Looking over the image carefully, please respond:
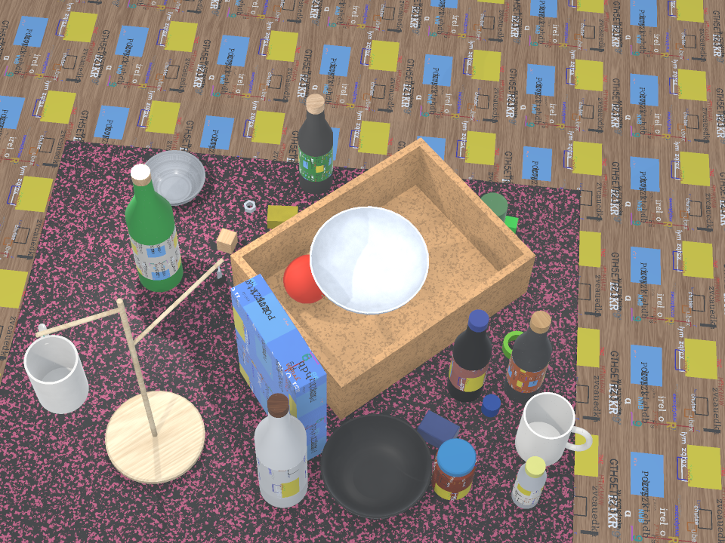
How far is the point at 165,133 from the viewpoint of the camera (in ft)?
10.924

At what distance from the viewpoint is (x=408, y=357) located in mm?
2164

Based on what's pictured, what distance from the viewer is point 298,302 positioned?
225.5cm

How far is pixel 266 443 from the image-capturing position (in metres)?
1.925

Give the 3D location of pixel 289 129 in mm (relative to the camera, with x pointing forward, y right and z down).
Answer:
(3346, -181, -354)

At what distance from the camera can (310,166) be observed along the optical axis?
2329 mm

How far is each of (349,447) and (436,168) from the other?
20.11 inches

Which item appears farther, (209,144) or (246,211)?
(209,144)

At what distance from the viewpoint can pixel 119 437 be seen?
2135 mm

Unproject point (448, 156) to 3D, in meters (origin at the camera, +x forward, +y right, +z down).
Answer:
(3.315, 0.211, -0.284)

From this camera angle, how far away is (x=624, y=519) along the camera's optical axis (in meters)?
2.840

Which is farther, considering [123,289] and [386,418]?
[123,289]

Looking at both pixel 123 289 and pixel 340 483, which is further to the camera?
pixel 123 289

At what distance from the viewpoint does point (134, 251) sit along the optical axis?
2209 millimetres

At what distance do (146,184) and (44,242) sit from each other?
14.37 inches

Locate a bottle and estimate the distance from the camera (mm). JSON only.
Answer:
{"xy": [529, 483], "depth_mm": 2026}

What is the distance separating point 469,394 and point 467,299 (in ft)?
0.502

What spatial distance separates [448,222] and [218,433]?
559 millimetres

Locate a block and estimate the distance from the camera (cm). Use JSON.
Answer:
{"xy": [511, 223], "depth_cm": 235.3}
